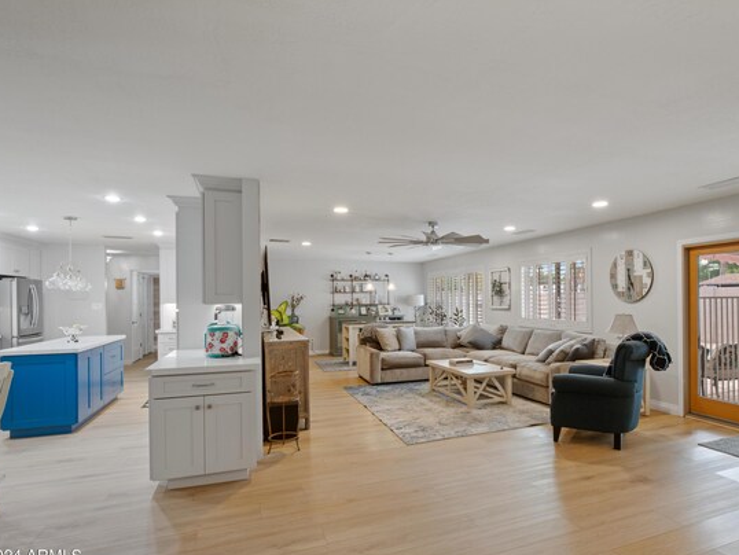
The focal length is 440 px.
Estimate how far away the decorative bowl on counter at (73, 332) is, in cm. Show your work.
Edges: (58, 327), (84, 327)
True span ≈ 30.7 cm
Span in the image = 84 - 58 = 26 px
Depth = focal length × true span / span in the image = 440 × 30.7 / 26 = 519.5 cm
